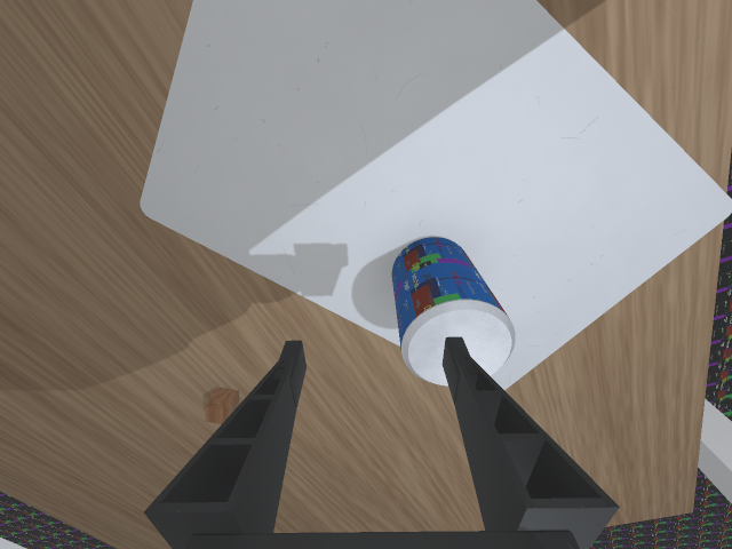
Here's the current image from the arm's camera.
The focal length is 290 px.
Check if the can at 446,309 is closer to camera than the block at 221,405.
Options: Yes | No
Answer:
Yes
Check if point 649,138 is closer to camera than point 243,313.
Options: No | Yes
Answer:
Yes
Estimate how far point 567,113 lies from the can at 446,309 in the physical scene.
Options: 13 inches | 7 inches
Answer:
7 inches
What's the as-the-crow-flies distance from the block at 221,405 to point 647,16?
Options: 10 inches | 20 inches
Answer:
20 inches
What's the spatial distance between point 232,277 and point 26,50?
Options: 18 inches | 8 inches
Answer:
8 inches
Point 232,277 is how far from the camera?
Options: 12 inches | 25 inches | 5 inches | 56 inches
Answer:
12 inches
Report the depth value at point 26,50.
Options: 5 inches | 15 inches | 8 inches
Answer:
8 inches
